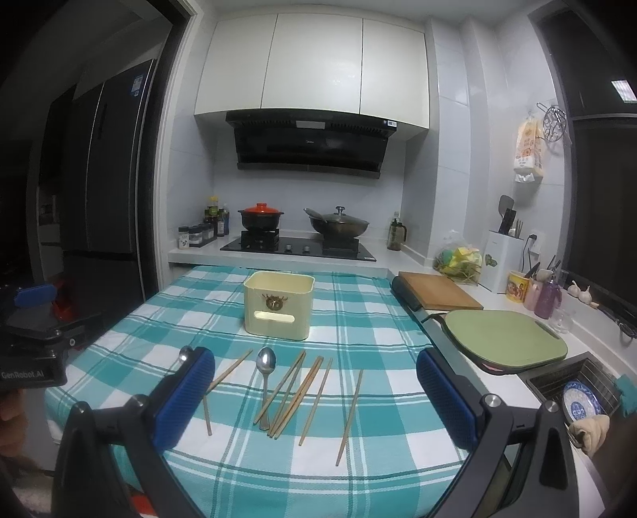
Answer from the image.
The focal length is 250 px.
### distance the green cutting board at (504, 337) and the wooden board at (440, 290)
0.308 m

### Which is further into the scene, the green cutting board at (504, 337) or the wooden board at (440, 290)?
the wooden board

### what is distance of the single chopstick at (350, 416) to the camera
0.355 m

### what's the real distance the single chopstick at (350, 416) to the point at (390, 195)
1.435 m

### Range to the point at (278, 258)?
1.055 m

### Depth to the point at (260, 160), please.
1.327 m

